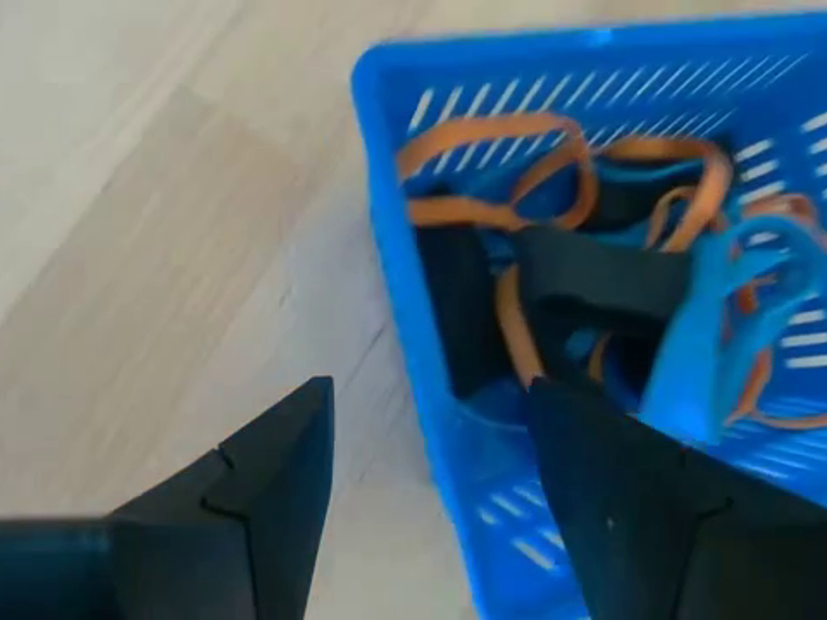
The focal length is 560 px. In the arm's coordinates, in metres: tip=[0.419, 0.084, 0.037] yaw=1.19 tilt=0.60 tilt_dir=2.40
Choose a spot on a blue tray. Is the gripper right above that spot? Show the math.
Blue tray: pixel (796, 83)
Going straight down, the gripper lands at: (441, 400)
Gap right in the image ≈ 0.113 m
Gap up in the image ≈ 0.092 m
Image right, in the arm's axes = (cos(yaw), sin(yaw)) = (cos(1.19), sin(1.19)) = (0.372, 0.928)
Image up, in the arm's axes = (-sin(yaw), cos(yaw)) = (-0.928, 0.372)
Move = gap right × image right + gap up × image up = 0.113 × (0.372, 0.928) + 0.092 × (-0.928, 0.372) = (-0.043, 0.139) m
New position = tip + move = (0.419, 0.084) + (-0.043, 0.139) = (0.376, 0.223) m
Distance to move = √((-0.043)² + 0.139²) = 0.145 m
Lined up (within 0.02 m)? 0.145 ≥ 0.02, so no
